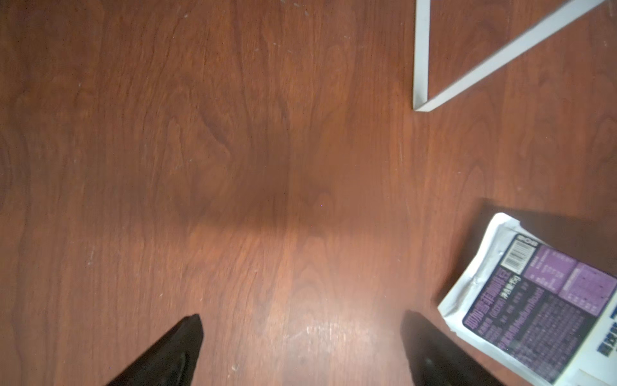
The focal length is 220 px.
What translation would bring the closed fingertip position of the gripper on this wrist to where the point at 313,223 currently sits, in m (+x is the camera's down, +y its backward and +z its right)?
(-0.031, -0.080, 0.007)

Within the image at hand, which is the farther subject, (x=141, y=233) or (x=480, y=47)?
(x=480, y=47)

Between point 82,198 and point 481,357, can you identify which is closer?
point 82,198

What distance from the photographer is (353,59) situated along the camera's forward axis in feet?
0.585

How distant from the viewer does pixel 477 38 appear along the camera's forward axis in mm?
189

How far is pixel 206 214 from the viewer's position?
0.168m

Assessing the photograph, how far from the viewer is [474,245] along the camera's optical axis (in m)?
0.188

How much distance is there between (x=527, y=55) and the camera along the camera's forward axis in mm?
195

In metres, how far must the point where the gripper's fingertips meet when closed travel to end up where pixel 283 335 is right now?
0.096

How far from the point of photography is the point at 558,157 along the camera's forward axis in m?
0.197

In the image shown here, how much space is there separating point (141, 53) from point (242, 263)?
16.7cm

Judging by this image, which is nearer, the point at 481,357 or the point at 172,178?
the point at 172,178

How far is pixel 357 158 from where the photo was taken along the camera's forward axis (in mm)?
178

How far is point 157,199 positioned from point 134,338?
0.327 ft

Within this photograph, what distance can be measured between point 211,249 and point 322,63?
0.541 feet

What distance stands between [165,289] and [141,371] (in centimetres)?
11.9

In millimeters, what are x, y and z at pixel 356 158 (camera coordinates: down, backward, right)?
(-31, -178, 43)

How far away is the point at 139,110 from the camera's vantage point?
0.163m

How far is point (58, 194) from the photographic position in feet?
0.517

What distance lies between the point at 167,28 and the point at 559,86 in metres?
0.341

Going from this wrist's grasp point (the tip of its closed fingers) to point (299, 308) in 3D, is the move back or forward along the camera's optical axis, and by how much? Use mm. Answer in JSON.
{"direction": "forward", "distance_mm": 80}

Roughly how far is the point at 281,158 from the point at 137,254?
12.8cm

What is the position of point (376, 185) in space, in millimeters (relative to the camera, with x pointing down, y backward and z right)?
(-10, -180, 60)

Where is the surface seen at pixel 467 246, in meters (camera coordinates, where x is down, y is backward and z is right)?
(0.039, -0.187, 0.142)

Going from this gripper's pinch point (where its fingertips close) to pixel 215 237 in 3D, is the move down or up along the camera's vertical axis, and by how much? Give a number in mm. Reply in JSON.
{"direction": "up", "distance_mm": 22}
